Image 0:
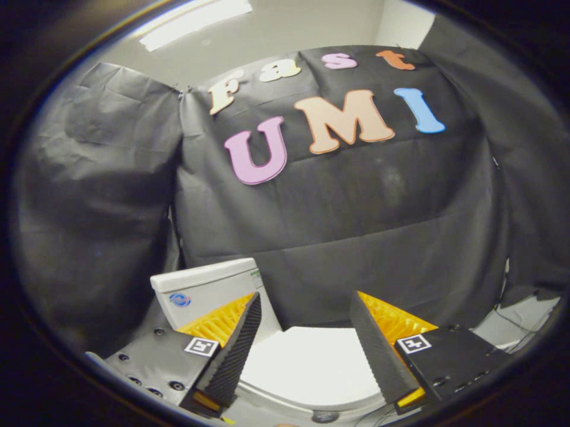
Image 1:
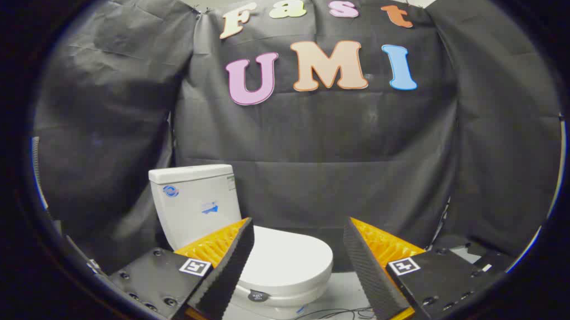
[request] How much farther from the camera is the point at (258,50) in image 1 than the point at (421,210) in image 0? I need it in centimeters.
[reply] 20.2cm
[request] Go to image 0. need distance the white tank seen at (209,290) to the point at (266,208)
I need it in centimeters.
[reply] 43.9cm
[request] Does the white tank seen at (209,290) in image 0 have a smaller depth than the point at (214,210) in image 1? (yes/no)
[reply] yes
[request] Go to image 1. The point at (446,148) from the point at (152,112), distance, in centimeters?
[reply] 150.4cm
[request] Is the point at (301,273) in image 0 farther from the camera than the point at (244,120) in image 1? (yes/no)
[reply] no
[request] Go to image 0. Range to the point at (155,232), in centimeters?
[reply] 74.3cm
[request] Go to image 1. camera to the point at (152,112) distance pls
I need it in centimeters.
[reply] 74.7cm
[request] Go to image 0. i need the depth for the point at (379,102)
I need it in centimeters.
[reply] 59.8cm
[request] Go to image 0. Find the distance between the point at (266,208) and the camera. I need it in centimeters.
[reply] 77.5cm
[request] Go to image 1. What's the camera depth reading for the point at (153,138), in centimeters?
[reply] 78.2cm
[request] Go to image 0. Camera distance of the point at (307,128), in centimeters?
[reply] 68.9cm
